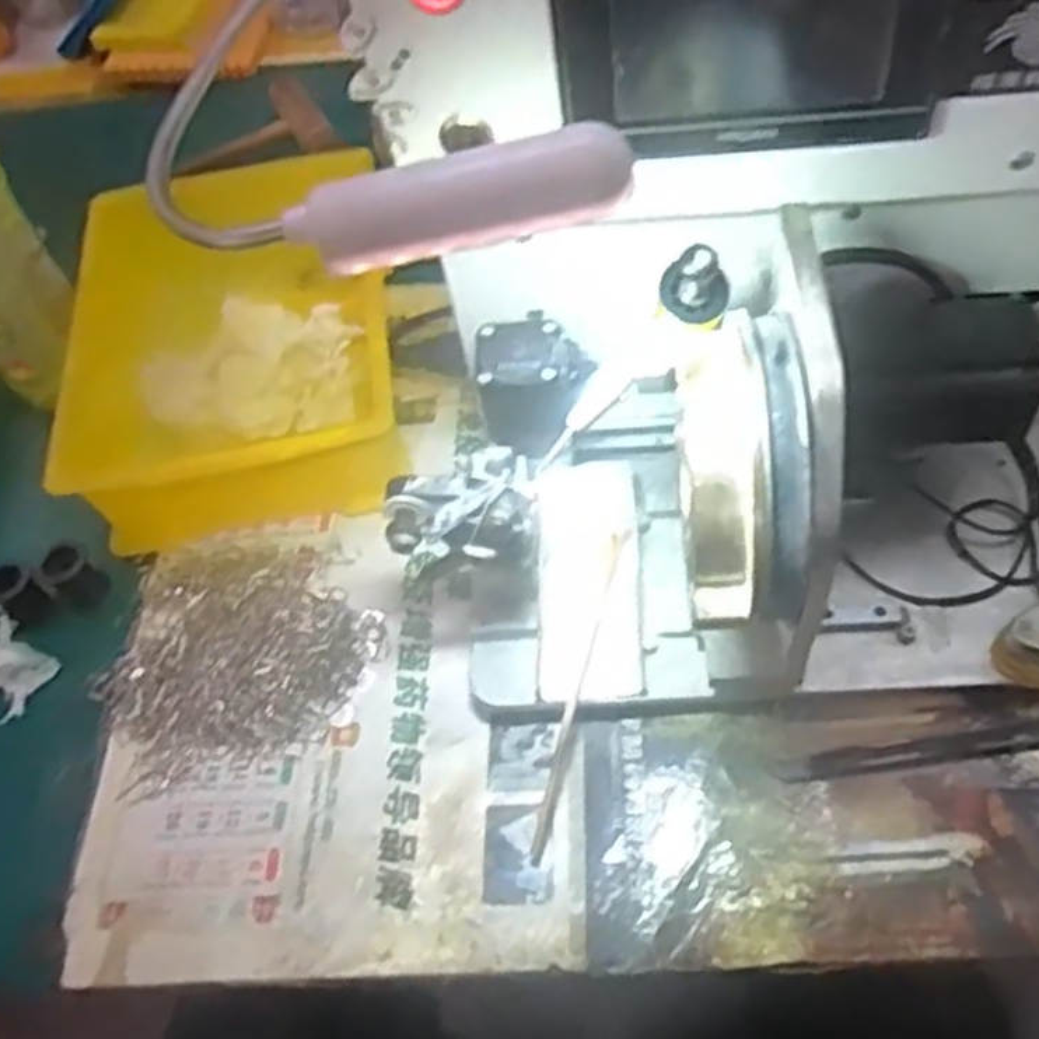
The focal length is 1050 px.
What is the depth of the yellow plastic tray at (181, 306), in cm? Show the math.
Opposite edges: (223, 170), (223, 530)
True span: about 21.7 cm
Span in pixels = 530 - 170 = 360 px
Distance = focal length * true span / span in pixels = 1050 * 21.7 / 360 = 63.3 cm
